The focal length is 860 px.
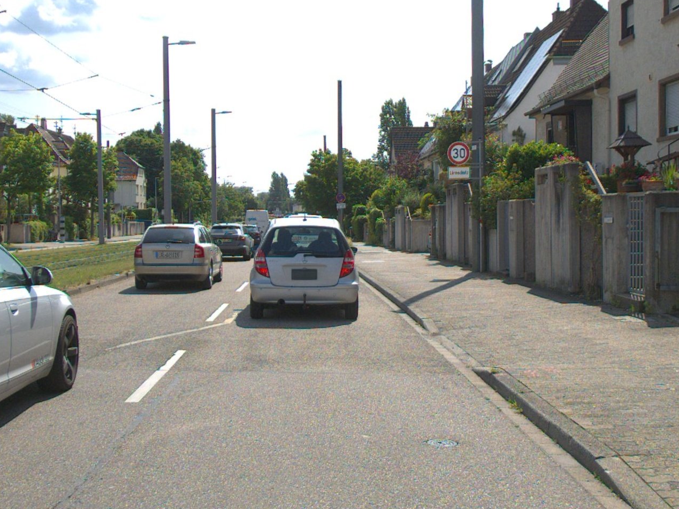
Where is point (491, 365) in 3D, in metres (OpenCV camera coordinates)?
(1.59, 1.11, 9.10)

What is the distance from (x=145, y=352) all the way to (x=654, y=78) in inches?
703

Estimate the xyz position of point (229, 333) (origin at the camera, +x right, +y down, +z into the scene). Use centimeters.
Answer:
(-150, 103, 1177)

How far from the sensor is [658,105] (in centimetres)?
2304

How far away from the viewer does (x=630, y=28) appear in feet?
83.8

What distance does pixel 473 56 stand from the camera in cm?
2347

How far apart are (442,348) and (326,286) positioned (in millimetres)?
2805

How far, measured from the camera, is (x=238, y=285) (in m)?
20.8

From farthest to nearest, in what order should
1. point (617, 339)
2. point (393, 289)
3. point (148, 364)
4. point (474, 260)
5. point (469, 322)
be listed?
point (474, 260) > point (393, 289) > point (469, 322) > point (617, 339) > point (148, 364)

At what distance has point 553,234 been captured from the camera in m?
17.7

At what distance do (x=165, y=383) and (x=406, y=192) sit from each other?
45415 millimetres

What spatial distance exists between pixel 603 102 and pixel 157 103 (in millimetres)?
17979

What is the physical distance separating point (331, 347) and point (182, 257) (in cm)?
866

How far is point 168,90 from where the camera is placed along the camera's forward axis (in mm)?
35908

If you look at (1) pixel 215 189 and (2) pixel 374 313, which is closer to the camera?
(2) pixel 374 313

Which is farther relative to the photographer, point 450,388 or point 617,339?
point 617,339

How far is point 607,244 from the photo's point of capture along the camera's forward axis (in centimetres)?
1452

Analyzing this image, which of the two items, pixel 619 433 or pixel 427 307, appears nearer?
pixel 619 433

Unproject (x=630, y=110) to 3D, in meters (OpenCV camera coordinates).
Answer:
(8.59, -4.05, 25.48)

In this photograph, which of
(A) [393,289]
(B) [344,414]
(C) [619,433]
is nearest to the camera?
(C) [619,433]

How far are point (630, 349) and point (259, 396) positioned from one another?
14.9ft

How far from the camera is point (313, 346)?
35.7 feet

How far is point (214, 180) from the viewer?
195ft
